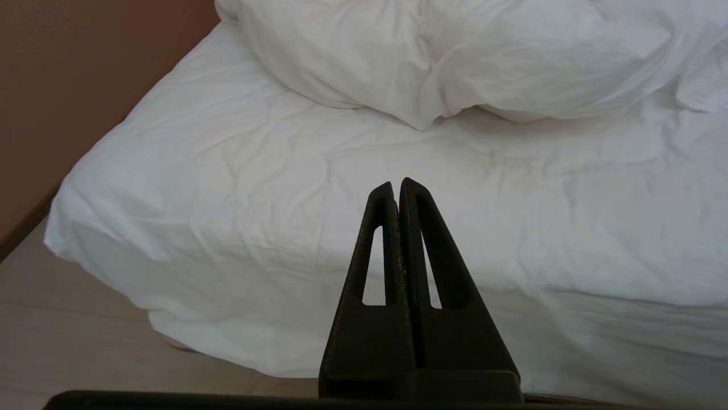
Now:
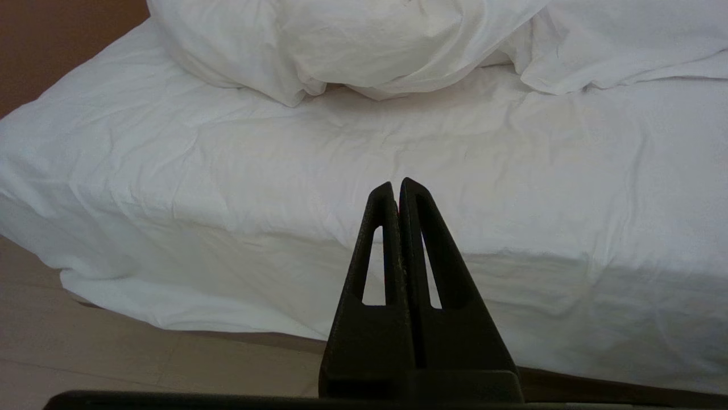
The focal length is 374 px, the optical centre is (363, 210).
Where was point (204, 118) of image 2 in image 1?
[329, 144]
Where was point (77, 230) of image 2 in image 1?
[187, 273]
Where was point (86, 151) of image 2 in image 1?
[205, 187]
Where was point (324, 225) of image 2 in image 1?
[505, 273]
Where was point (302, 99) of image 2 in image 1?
[433, 121]
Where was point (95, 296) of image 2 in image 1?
[192, 340]
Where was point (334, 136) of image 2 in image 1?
[487, 166]
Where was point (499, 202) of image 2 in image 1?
[709, 245]
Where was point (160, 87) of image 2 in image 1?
[266, 109]
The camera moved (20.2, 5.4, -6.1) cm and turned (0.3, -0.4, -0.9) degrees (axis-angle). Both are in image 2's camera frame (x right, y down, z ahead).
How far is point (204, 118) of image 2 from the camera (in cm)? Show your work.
Same point in image 1: (329, 144)
Lens distortion: small
Corrected for the turn = (329, 144) rotated by (-0.3, 0.4, 0.9) degrees = (333, 146)
Shift in x = 333 - 204 = 129 px
Pixels from centre = 333 - 363 = -30 px
Depth = (focal length * move right - pixels from centre * move ahead) / shift = (374 * 20.2 - (-30) * (-6.1)) / 129 = (7554.8 - 183) / 129 = 7371.8 / 129 = 57.1 cm
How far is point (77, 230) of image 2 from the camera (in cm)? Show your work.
Same point in image 1: (187, 273)
Lens distortion: small
Corrected for the turn = (187, 273) rotated by (-0.3, 0.4, 0.9) degrees = (189, 272)
Shift in x = 189 - 77 = 112 px
Pixels from centre = 189 - 363 = -174 px
Depth = (focal length * move right - pixels from centre * move ahead) / shift = (374 * 20.2 - (-174) * (-6.1)) / 112 = (7554.8 - 1061.4) / 112 = 6493.4 / 112 = 58.0 cm
